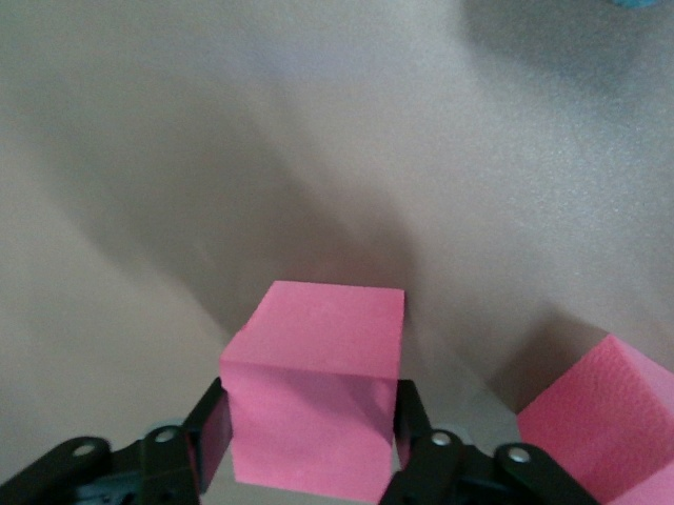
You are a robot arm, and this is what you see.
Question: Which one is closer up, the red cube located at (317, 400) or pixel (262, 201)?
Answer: The red cube located at (317, 400)

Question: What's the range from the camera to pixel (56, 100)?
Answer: 172 mm

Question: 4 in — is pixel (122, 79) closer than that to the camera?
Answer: Nope

